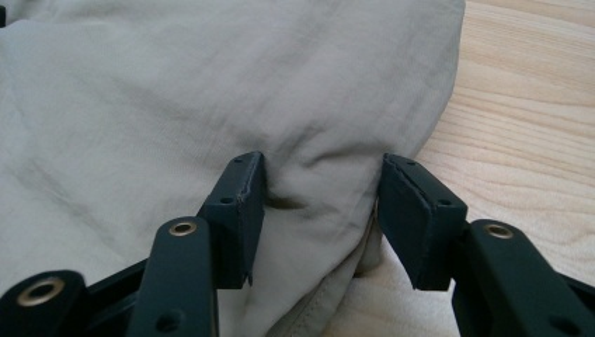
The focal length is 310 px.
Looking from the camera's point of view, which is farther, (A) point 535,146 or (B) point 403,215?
(A) point 535,146

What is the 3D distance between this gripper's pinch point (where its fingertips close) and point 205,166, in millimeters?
44

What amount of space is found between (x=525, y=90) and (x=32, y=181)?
8.70 inches

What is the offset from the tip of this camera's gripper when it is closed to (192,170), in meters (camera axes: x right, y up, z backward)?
(-0.048, 0.006, -0.001)

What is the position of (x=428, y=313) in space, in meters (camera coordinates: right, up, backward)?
(0.044, -0.049, -0.102)

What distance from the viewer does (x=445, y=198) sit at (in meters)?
0.07

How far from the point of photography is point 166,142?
12.1 centimetres

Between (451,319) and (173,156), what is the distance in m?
0.12

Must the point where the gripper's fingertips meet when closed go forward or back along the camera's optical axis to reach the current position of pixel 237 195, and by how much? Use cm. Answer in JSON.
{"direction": "back", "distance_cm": 3.7}

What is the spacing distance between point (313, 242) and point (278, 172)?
0.087 ft

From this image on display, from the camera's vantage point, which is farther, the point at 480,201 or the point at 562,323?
the point at 480,201

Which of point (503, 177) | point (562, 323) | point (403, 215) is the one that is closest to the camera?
point (562, 323)

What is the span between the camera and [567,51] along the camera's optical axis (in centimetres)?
15.8

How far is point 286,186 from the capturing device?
101 millimetres

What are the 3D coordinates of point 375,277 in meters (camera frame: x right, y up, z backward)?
(0.027, -0.038, -0.105)

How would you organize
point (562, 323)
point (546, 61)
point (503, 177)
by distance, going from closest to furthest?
point (562, 323)
point (503, 177)
point (546, 61)

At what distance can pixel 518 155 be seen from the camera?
129 mm

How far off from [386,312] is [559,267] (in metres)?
0.06

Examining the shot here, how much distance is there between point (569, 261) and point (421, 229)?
0.247 ft

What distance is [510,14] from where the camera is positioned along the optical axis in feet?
0.57

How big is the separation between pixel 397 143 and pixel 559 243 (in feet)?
0.23

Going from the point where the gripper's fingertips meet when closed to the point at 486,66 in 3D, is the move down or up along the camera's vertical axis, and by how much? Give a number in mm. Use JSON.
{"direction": "up", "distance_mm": 59}

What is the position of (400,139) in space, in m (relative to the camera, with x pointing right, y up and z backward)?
(0.036, 0.010, -0.107)

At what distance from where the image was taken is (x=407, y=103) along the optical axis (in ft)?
0.37

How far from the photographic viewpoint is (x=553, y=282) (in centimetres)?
5.3

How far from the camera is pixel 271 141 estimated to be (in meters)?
0.11

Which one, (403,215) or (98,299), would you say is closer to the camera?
(98,299)
